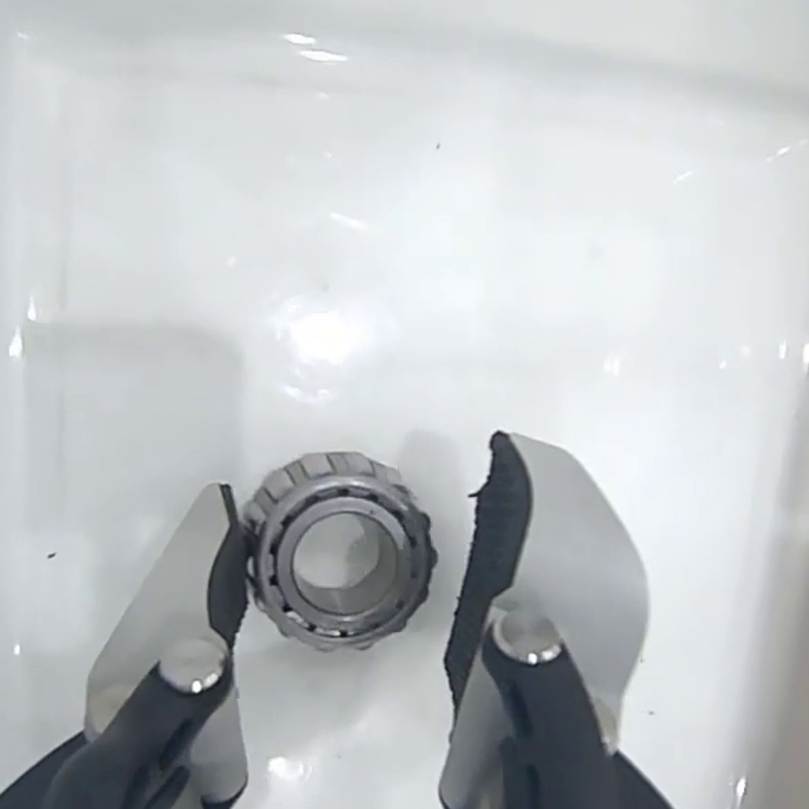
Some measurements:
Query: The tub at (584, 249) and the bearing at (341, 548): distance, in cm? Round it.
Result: Roughly 8 centimetres
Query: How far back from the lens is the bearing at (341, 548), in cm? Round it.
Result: Roughly 13 centimetres
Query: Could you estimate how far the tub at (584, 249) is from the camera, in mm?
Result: Roughly 132 millimetres
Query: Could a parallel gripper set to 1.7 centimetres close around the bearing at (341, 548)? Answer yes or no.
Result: No
